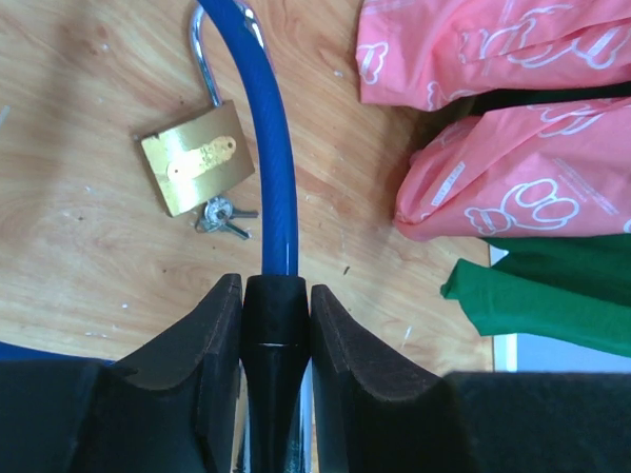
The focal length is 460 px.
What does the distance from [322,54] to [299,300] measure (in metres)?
0.257

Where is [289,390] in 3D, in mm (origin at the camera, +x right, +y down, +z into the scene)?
(-8, 43, 126)

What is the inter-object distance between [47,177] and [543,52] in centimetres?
28.7

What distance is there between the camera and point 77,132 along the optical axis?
0.234 m

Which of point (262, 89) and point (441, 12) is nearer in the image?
point (262, 89)

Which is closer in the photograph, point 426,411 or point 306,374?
point 426,411

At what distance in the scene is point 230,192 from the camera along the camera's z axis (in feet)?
1.014

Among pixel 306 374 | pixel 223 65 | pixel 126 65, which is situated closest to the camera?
pixel 306 374

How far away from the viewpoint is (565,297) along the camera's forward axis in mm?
275

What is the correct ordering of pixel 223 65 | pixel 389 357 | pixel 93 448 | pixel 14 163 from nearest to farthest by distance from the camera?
1. pixel 93 448
2. pixel 389 357
3. pixel 14 163
4. pixel 223 65

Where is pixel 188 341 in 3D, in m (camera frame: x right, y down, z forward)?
(-0.026, 0.021, 0.090)

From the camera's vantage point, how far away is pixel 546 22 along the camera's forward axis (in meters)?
0.274

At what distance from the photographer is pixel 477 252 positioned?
57.2 centimetres

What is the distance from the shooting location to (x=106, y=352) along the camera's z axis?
0.272 m

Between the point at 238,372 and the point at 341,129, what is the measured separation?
0.907 ft

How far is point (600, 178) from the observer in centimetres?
26.0

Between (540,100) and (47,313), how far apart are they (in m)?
0.332

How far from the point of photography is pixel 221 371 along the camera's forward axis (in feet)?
0.295

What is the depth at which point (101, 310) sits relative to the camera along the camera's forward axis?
0.264 metres

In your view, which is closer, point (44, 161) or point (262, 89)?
point (262, 89)

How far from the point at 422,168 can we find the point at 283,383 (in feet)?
0.869

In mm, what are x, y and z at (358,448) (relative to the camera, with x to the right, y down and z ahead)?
(5, 27, 59)

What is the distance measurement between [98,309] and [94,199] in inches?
2.61
